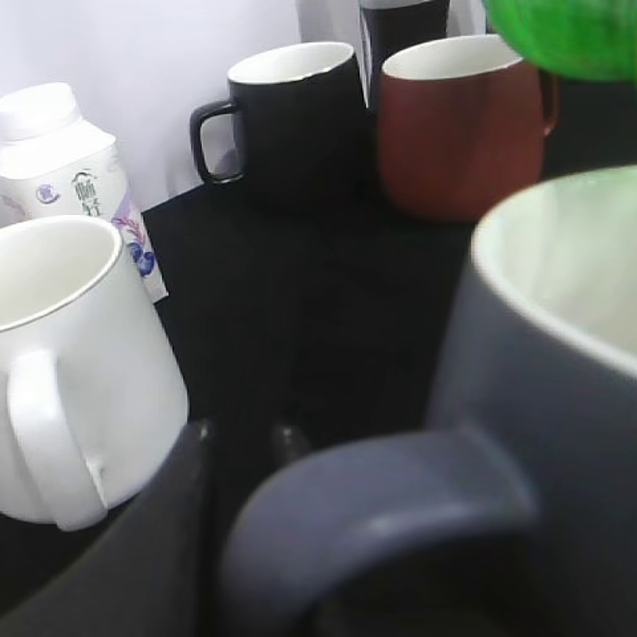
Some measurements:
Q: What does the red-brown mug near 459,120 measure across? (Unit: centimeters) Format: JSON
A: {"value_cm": 9.8}
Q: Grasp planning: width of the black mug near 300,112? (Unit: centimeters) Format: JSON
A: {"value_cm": 11.0}
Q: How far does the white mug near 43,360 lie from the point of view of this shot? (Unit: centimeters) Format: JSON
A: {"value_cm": 20.1}
